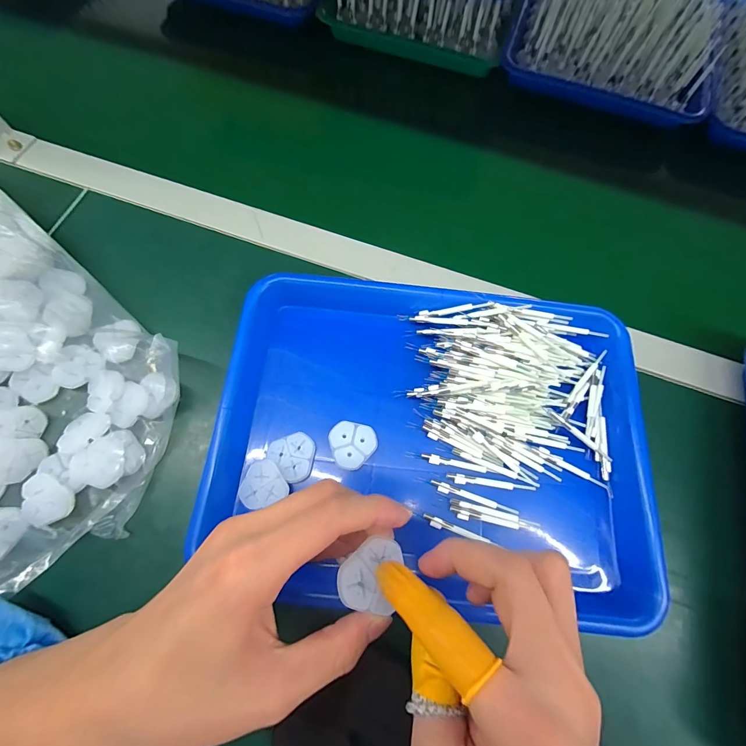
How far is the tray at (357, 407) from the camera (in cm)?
28.5
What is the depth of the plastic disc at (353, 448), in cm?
28.8
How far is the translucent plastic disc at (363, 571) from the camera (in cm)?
18.6
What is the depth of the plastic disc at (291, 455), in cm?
28.3
